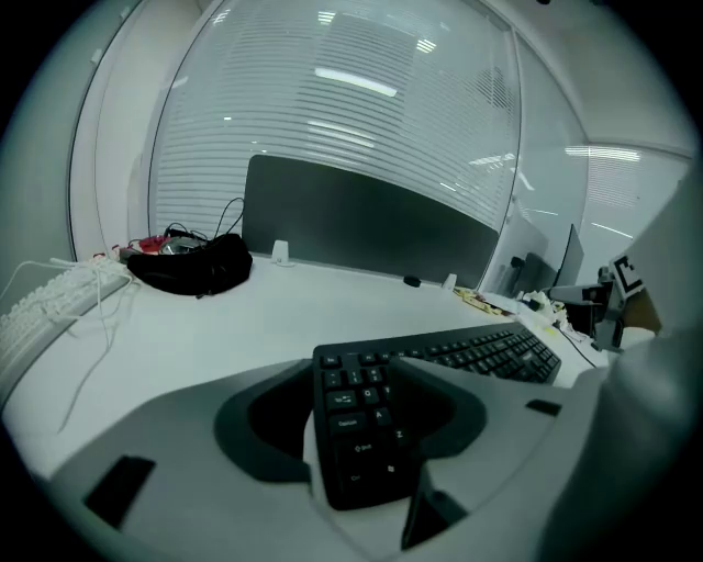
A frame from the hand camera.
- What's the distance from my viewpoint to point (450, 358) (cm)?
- 14.3 cm
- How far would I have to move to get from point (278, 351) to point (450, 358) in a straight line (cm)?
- 18.4 cm
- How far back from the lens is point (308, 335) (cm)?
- 20.5 cm
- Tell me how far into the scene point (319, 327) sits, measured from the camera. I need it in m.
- 0.225 m
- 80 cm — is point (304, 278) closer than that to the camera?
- yes
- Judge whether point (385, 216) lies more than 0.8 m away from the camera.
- no
